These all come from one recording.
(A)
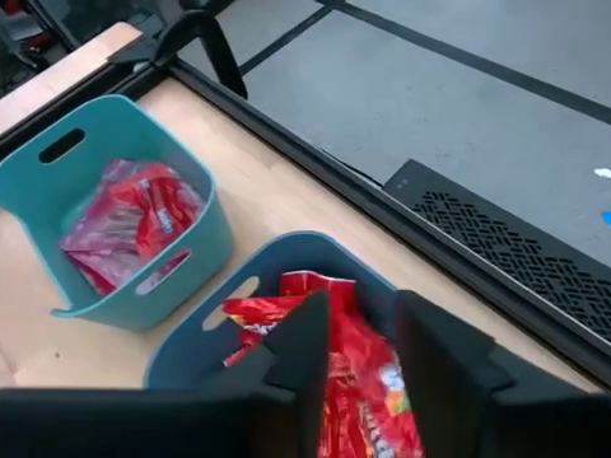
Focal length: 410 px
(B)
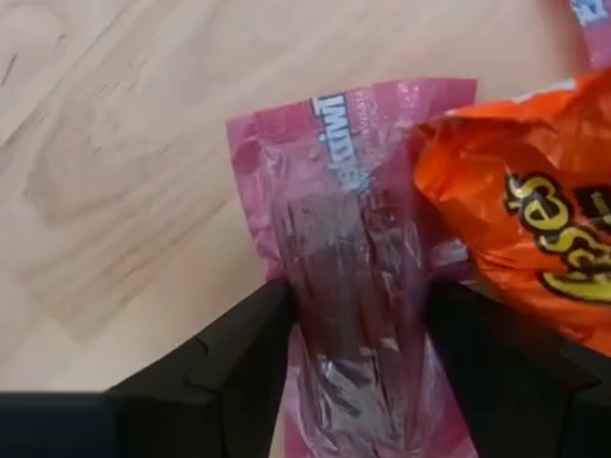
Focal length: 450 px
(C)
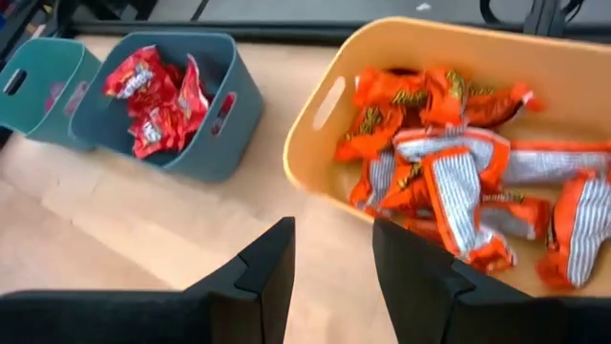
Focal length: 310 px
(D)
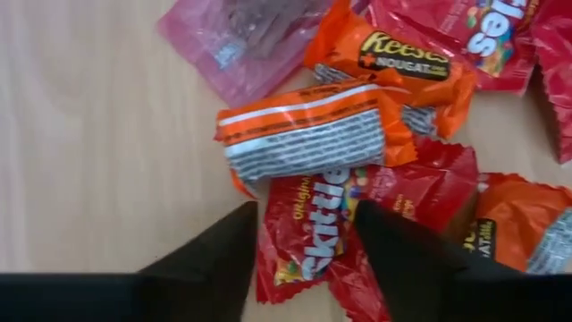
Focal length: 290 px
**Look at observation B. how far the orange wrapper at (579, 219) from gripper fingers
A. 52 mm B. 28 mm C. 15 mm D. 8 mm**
A

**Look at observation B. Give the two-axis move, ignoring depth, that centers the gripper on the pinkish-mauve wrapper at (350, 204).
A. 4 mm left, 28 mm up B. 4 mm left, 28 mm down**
A

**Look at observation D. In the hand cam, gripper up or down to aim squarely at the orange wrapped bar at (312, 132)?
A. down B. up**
B

